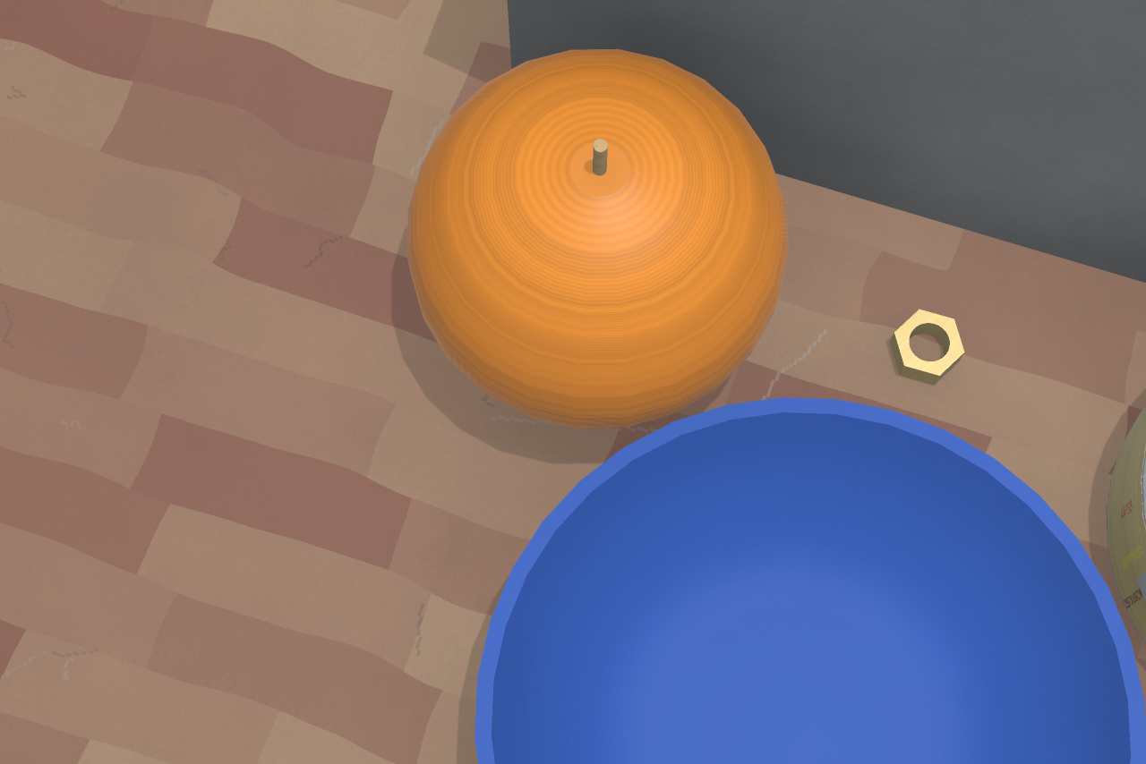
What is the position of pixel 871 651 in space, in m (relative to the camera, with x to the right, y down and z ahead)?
(0.059, 0.053, 0.391)

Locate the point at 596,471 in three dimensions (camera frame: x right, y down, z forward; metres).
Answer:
(0.004, 0.017, 0.373)

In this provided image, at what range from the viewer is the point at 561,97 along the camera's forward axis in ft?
1.181

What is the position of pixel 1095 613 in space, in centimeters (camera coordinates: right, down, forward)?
(9.6, 4.3, 36.7)

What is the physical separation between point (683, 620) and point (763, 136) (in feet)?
0.332

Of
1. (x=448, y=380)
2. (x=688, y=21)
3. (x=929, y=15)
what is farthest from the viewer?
(x=448, y=380)

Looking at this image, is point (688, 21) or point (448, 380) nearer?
point (688, 21)

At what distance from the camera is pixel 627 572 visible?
387mm

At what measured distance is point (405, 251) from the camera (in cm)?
42.1

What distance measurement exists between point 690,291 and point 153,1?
0.156 metres

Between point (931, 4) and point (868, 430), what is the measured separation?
83 mm

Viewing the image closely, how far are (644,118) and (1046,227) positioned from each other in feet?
0.329

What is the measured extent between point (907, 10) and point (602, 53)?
0.193 feet

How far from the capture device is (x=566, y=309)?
353 millimetres

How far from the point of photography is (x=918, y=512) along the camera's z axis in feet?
1.267

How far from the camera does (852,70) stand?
1.225ft

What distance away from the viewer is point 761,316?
37.2 centimetres

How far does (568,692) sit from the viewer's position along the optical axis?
38.0 centimetres

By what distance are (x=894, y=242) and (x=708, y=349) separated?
0.250 feet

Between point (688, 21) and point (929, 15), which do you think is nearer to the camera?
point (929, 15)

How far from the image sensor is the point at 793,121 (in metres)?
0.401

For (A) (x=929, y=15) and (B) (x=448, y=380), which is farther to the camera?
(B) (x=448, y=380)

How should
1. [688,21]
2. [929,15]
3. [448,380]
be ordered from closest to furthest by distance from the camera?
1. [929,15]
2. [688,21]
3. [448,380]
